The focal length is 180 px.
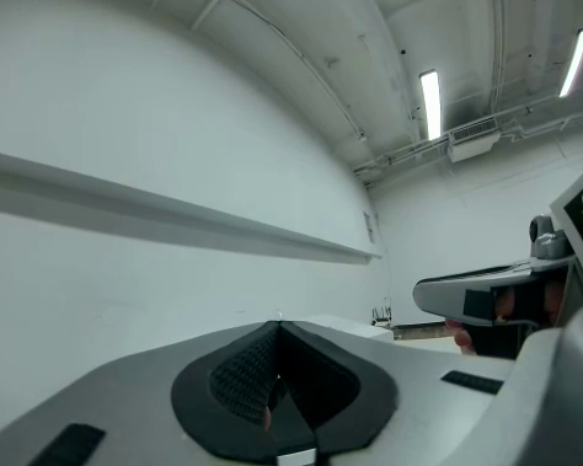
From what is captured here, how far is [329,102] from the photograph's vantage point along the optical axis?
1.923 metres

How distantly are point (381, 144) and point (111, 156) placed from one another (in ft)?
11.654

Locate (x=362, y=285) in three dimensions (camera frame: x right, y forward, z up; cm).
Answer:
(100.5, 251.2, -74.9)

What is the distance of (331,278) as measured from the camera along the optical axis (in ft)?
6.066

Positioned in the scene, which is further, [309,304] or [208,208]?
[309,304]

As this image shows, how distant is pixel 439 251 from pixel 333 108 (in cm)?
293.5

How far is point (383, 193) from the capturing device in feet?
12.009

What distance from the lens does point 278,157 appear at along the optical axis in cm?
134.8

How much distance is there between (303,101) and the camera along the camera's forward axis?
73.67 inches

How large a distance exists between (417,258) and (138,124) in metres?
3.999

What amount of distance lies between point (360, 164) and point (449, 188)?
176.6 centimetres

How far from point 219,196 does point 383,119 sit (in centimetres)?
278.2

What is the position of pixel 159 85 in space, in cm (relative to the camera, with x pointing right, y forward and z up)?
(-66.5, 65.9, 76.3)

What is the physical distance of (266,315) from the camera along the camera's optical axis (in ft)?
3.523

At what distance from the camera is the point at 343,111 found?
1.913 meters

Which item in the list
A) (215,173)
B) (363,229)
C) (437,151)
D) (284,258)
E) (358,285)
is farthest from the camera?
(437,151)

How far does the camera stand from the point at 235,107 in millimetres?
1093

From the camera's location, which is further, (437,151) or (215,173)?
(437,151)

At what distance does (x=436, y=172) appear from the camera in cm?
302.7

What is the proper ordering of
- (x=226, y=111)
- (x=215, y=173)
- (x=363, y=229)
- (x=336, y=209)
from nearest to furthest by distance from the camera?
(x=215, y=173), (x=226, y=111), (x=336, y=209), (x=363, y=229)

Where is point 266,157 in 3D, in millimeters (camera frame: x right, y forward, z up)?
(-171, 1224, 524)

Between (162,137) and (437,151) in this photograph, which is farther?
(437,151)

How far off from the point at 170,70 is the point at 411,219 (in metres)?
3.966
